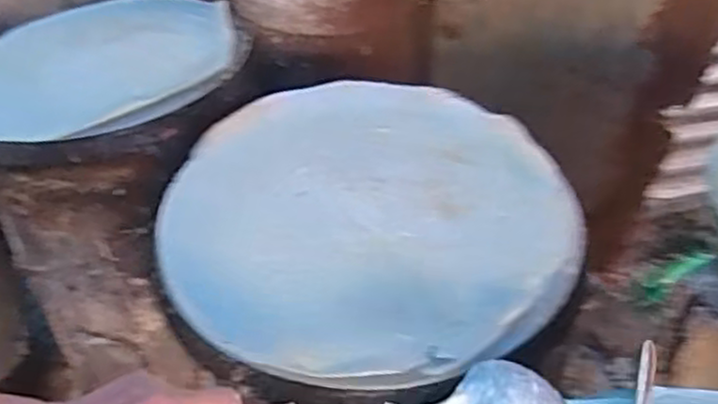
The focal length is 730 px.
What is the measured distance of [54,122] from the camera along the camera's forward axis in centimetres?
79.8

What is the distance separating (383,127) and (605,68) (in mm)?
679

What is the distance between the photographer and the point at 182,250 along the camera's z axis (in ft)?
2.113

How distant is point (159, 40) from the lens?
951 mm

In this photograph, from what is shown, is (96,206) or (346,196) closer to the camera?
(346,196)

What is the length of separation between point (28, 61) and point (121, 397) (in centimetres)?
65.1

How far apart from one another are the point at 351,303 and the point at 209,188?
0.189 m

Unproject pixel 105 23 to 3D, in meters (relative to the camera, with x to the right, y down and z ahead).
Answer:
(-0.352, -0.249, 1.008)

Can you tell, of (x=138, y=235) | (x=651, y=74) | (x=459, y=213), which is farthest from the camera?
(x=651, y=74)

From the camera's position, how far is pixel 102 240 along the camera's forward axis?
887 mm

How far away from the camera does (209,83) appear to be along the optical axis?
2.749ft

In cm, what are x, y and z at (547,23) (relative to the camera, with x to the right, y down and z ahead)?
(33.3, -31.5, 130.1)

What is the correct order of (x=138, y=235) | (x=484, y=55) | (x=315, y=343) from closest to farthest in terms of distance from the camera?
1. (x=315, y=343)
2. (x=138, y=235)
3. (x=484, y=55)

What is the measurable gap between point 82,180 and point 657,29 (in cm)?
91.3

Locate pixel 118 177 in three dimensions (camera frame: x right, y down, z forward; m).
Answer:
(-0.272, -0.028, 0.826)

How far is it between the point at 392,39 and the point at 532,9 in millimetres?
300

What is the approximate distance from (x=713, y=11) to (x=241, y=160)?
81.5 centimetres

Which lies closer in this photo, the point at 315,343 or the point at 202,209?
the point at 315,343

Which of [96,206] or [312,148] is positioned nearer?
[312,148]

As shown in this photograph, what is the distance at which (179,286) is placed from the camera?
2.025 feet

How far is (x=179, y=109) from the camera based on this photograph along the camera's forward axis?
817 mm

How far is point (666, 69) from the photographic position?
122.5cm

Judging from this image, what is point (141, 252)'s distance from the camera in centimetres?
89.7
